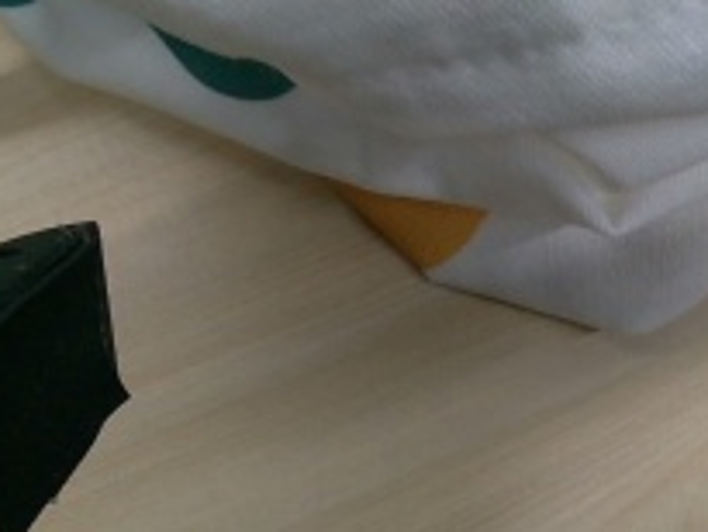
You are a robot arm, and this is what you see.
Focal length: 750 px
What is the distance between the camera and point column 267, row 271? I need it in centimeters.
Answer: 17.8 cm
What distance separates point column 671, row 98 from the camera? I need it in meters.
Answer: 0.096 m
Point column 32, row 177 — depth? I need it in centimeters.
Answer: 18.5 cm
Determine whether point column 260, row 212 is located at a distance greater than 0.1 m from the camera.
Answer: yes
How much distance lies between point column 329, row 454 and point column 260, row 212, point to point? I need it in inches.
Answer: 2.3 in
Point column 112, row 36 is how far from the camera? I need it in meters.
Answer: 0.161 m
